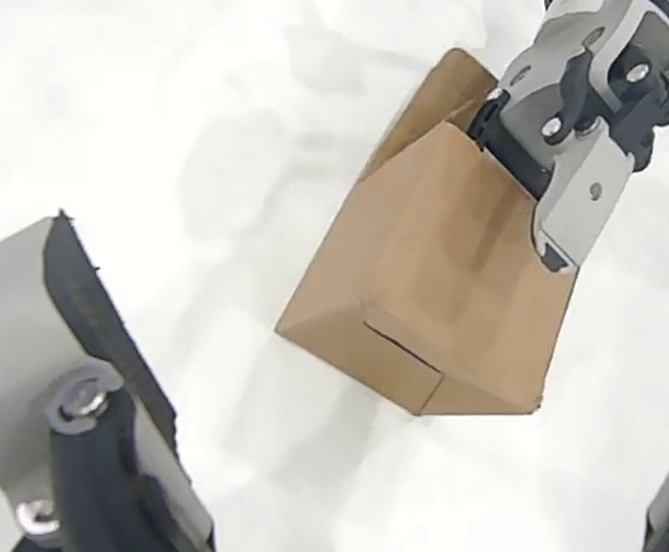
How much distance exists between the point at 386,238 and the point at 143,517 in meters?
0.146

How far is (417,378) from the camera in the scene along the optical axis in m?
0.234

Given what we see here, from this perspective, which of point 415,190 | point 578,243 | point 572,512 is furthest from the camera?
point 572,512

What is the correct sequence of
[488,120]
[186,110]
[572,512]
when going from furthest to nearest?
[572,512]
[186,110]
[488,120]

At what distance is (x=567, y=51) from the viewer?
0.219 meters

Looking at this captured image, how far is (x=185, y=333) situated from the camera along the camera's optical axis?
0.786ft

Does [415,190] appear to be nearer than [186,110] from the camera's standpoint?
Yes

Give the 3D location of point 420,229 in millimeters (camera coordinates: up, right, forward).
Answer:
(16, 30, 210)

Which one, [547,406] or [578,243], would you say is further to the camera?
[547,406]

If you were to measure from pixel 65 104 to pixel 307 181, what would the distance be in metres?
0.103

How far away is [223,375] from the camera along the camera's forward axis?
9.49 inches

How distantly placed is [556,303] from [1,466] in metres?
0.201

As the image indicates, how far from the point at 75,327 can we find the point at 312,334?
0.510ft

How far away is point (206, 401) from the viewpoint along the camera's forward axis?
235 mm

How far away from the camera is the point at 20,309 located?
0.084 meters

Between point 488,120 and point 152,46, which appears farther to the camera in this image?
point 152,46

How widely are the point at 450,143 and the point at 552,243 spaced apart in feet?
0.199

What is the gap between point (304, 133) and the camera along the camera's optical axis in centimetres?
29.1

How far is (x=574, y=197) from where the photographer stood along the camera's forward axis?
0.618 ft

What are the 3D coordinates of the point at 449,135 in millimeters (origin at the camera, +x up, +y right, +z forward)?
(55, 44, 226)

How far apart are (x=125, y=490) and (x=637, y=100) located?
187 mm

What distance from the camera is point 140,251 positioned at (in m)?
0.241

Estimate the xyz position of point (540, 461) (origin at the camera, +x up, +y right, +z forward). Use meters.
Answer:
(-0.097, 0.106, 0.302)
